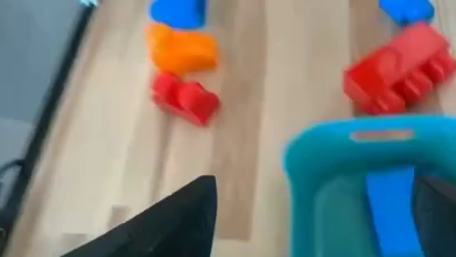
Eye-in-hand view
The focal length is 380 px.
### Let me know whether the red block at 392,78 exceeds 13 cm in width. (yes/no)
no

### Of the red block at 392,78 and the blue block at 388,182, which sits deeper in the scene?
the red block

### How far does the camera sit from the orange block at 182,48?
38.3 cm

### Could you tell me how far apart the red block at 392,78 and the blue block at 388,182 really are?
9.8 cm

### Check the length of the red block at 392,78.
10.1 cm

